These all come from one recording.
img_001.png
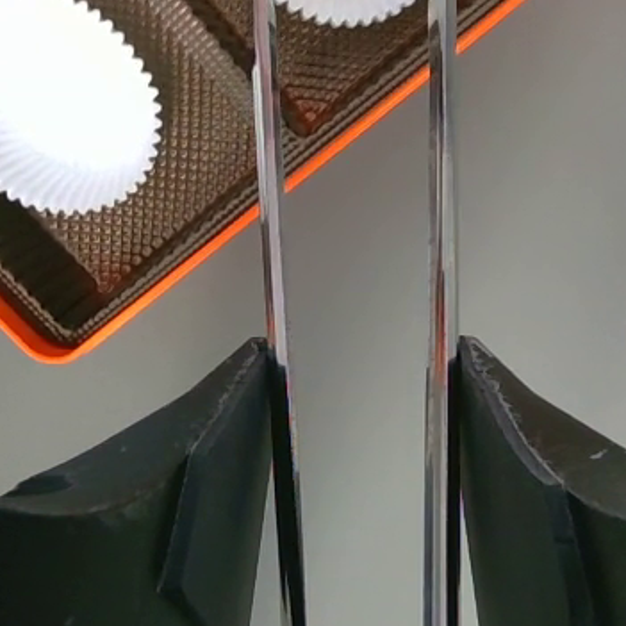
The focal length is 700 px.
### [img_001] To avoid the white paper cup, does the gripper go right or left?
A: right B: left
A: right

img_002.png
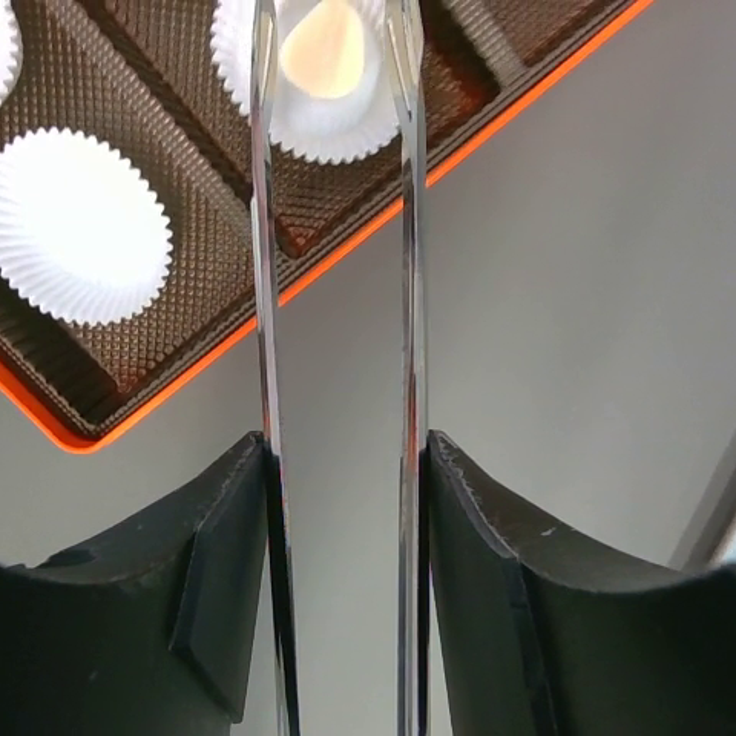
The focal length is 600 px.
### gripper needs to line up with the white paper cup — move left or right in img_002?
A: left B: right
A: left

